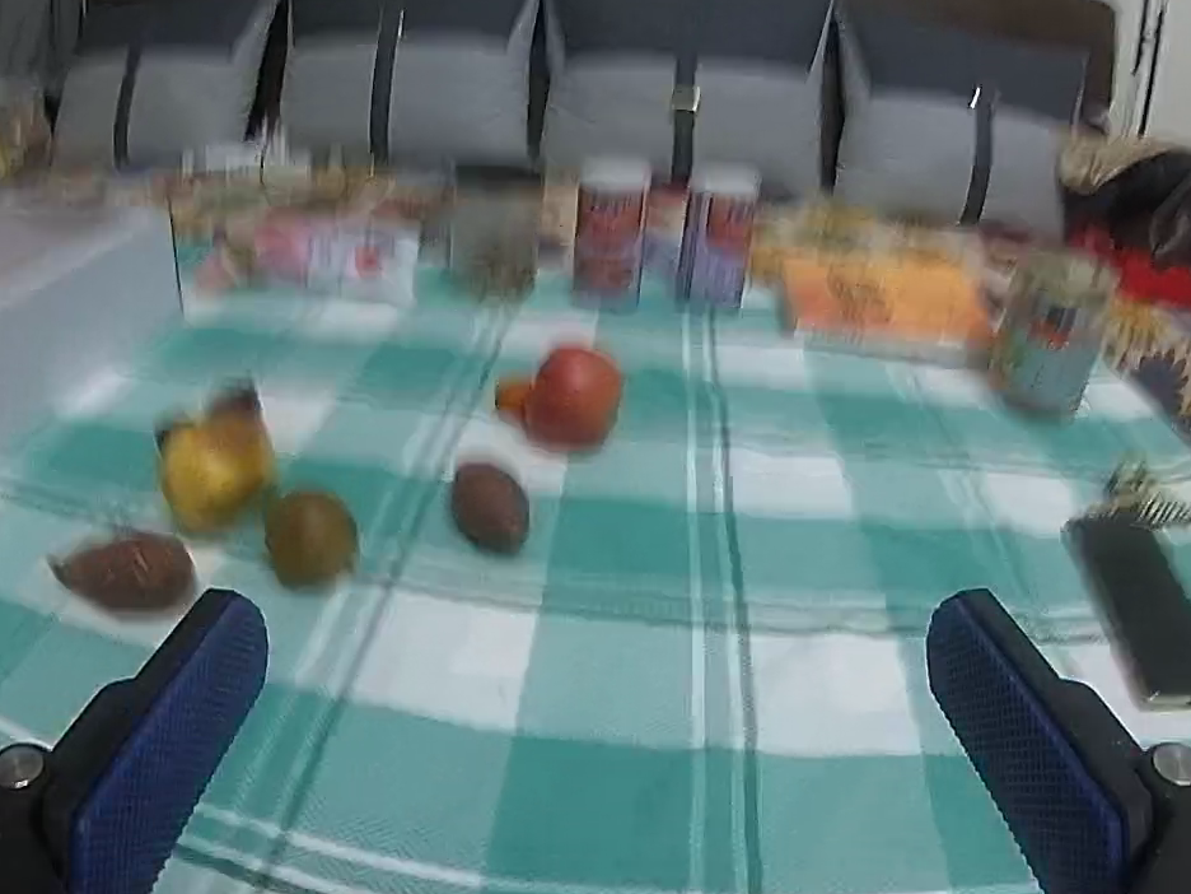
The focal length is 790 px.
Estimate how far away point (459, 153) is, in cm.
149.2
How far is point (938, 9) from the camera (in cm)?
146.4
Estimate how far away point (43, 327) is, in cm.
46.5
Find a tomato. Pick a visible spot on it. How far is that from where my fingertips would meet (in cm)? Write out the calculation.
Where the fingertips would meet: pixel (596, 585), depth ≈ 12.9 cm
Tomato: pixel (578, 395), depth ≈ 47.9 cm
Ahead = object depth - fingertip depth = 47.9 - 12.9 = 35.0 cm
Right of the fingertips ≈ -0.8 cm
Down from the fingertips ≈ -2.1 cm
Straight-line distance = sqrt(ahead^2 + right^2 + down^2) = sqrt(35.0^2 + (-0.8)^2 + (-2.1)^2) = 35.1 cm
